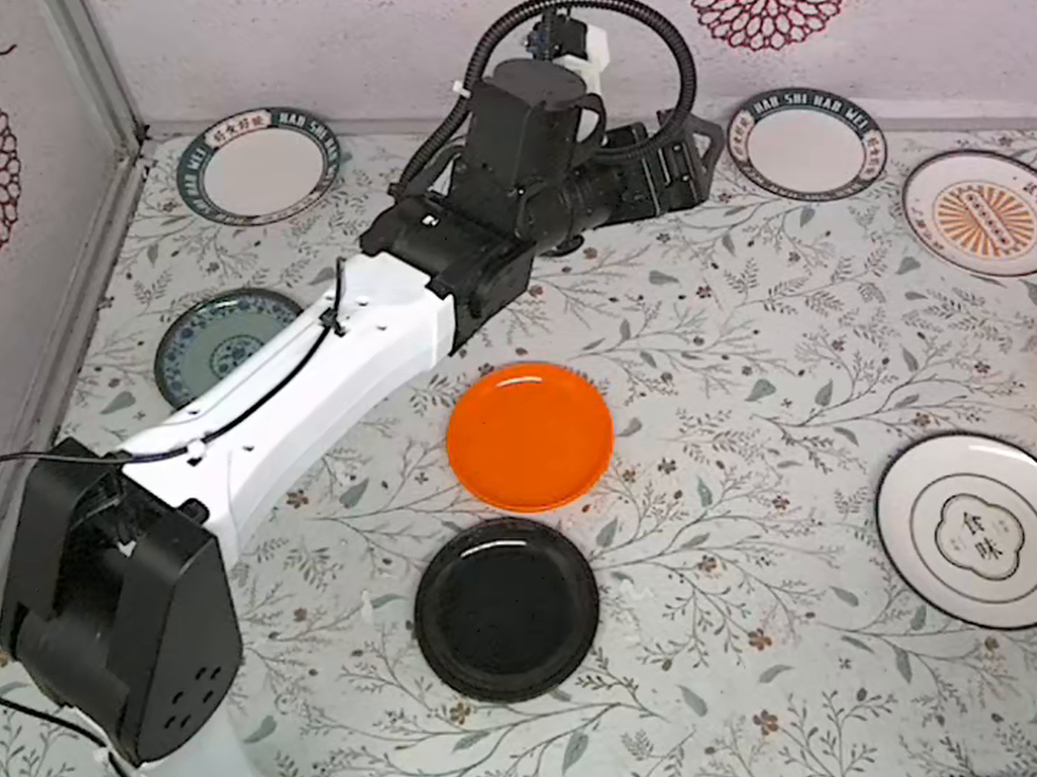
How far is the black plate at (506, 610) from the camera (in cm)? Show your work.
Opposite edges: (414, 610), (599, 610)
Physical size ≈ 15.1 cm
Apparent size = 599 − 414 = 185 px
Focal length ≈ 1070 px
Distance from the camera = focal length × physical size ÷ apparent size = 1070 × 15.1 ÷ 185 = 87.3 cm
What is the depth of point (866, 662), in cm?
86.1
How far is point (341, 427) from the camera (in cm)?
49.2
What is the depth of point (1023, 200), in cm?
117.2
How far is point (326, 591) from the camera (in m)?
0.897
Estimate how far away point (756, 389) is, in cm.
102.5
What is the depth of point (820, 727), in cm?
82.7
